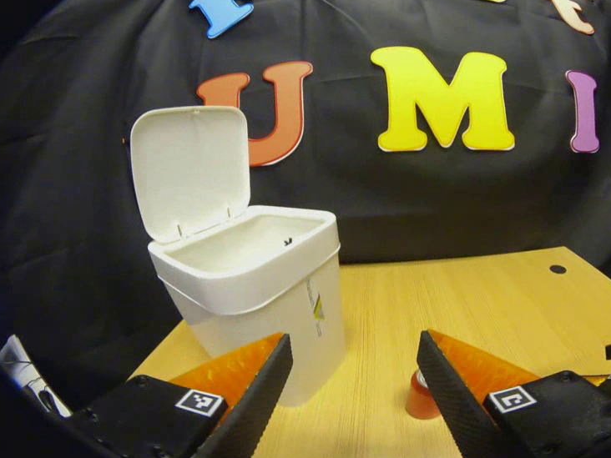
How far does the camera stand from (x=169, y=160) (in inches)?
12.64

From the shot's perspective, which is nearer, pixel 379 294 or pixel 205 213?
pixel 205 213

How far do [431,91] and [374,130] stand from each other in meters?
0.171

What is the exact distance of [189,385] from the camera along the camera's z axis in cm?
8.7

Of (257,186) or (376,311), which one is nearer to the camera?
(376,311)

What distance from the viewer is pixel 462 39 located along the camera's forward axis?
0.396 metres

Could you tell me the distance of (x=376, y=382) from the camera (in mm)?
333

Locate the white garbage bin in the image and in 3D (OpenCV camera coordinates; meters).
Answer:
(260,296), at (-0.042, 0.068, 0.231)

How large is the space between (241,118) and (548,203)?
30.09 inches

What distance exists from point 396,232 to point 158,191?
0.525m

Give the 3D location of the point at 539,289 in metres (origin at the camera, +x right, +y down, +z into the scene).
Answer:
(0.526, 0.166, 0.423)

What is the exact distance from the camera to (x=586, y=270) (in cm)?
40.0

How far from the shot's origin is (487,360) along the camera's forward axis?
0.284 ft

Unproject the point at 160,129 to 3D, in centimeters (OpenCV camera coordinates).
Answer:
(-19.5, -14.1, 28.9)

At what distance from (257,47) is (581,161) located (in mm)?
943

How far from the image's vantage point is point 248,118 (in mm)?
595

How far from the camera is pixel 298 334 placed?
28.6 centimetres
